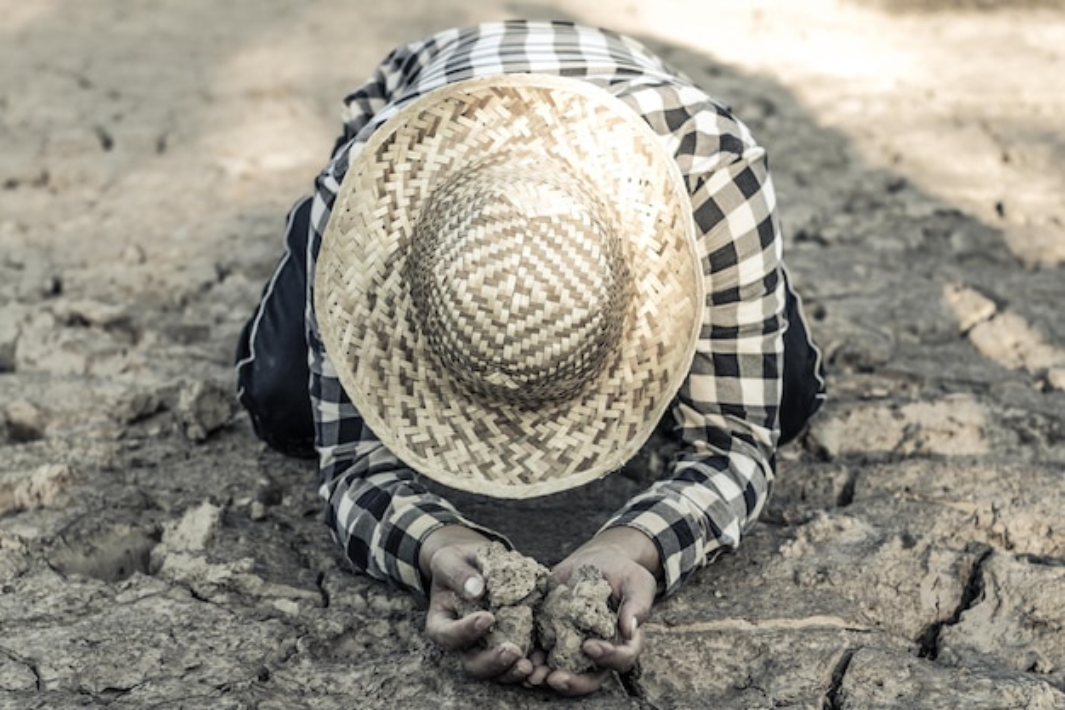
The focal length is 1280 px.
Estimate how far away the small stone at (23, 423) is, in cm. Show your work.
Opposite edges: (0, 421), (46, 421)
Actual span ≈ 9.7 cm
Span in the image = 46 - 0 = 46 px
Distance = focal length × actual span / span in the image = 1280 × 9.7 / 46 = 269.9 cm
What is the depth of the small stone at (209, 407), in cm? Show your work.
Opposite edges: (202, 379), (202, 441)
Actual span ≈ 13.1 cm
Span in the image = 441 - 379 = 62 px
Distance = focal length × actual span / span in the image = 1280 × 13.1 / 62 = 270.5 cm
